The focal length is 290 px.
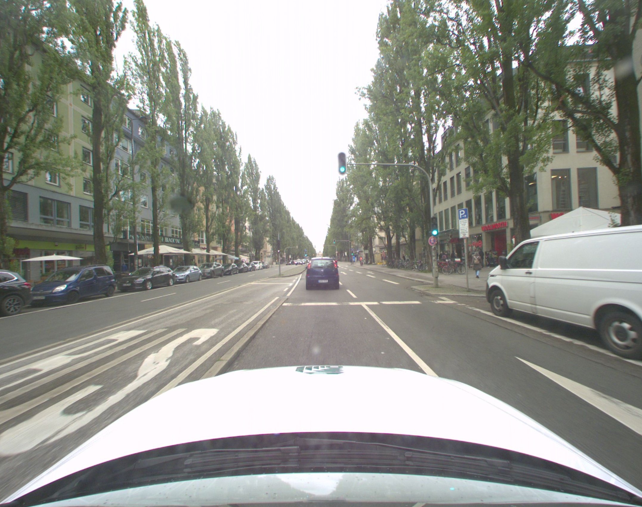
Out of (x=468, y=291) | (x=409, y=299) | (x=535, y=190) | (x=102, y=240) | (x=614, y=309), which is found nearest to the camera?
(x=614, y=309)

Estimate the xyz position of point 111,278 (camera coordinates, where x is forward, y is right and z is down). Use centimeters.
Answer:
(1533, -1126, 135)

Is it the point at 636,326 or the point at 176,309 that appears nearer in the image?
the point at 636,326

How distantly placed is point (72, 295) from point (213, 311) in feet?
29.9

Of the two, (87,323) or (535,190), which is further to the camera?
(535,190)

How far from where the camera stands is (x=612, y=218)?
1109 cm

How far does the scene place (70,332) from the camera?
22.1 feet

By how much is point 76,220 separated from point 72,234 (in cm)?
295

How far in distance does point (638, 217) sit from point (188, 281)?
1002 inches

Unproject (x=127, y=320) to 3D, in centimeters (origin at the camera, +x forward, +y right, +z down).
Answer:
(725, -492, 168)

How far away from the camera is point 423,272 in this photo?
24.4 meters

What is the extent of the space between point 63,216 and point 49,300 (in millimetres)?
17792

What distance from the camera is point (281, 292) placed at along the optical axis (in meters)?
13.5

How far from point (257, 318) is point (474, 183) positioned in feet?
42.3

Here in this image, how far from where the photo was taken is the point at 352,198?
65.0 m

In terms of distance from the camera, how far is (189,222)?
34826 mm

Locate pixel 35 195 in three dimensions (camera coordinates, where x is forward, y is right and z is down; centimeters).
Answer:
(2206, -2214, -445)

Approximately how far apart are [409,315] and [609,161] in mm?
8856

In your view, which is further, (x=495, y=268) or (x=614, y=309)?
(x=495, y=268)

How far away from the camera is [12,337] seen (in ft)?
21.4

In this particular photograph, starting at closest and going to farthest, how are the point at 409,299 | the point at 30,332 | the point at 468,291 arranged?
the point at 30,332, the point at 409,299, the point at 468,291

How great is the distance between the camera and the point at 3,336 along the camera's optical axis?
6683 mm

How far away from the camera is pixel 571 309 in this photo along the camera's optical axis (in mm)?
5210
